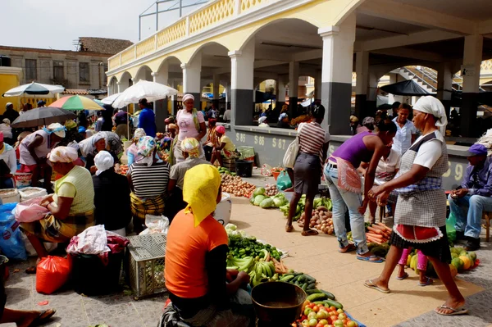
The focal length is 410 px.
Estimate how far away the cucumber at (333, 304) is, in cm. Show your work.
Opposite edges: (323, 301), (343, 306)
Actual size ~ 19.0 cm
Size in the image = sqrt((343 - 323)**2 + (306 - 301)**2) = 21 px
Distance = focal length * actual size / size in the image = 410 * 19.0 / 21 = 371.0 cm
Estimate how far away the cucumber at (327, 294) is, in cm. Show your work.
Opposite edges: (320, 290), (335, 297)
Actual size ~ 15.3 cm
Size in the image = sqrt((335 - 320)**2 + (297 - 290)**2) = 17 px
Distance = focal length * actual size / size in the image = 410 * 15.3 / 17 = 369.0 cm
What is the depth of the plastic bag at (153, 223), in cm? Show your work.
Opposite edges: (139, 233), (166, 233)
Actual size ~ 33.9 cm
Size in the image = 166 - 139 = 27 px
Distance = focal length * actual size / size in the image = 410 * 33.9 / 27 = 514.8 cm
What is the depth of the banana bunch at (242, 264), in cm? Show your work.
Opposite edges: (227, 263), (254, 263)
Actual size ~ 28.8 cm
Size in the image = 254 - 227 = 27 px
Distance = focal length * actual size / size in the image = 410 * 28.8 / 27 = 437.3 cm
